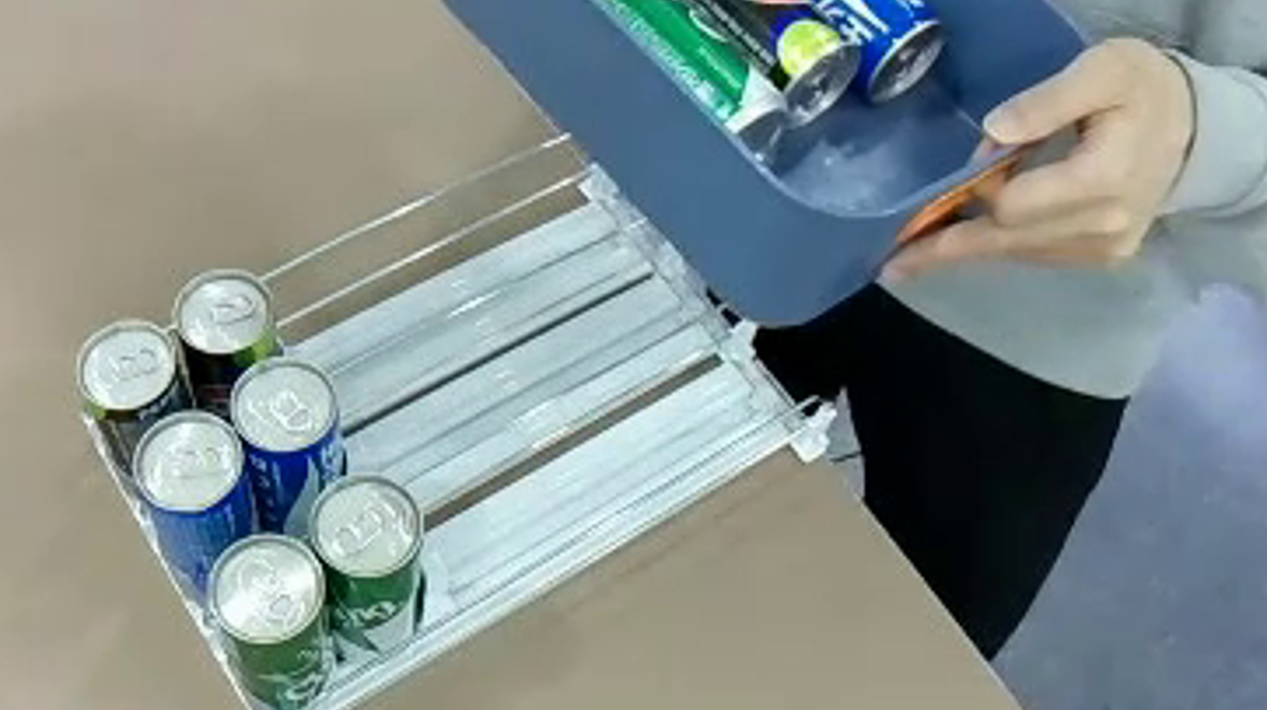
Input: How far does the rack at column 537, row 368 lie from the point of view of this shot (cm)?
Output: 76.8cm
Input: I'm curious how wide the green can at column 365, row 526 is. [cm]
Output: 4.4cm
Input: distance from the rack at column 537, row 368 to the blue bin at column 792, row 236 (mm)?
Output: 316mm
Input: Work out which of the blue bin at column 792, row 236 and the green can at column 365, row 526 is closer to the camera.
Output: the blue bin
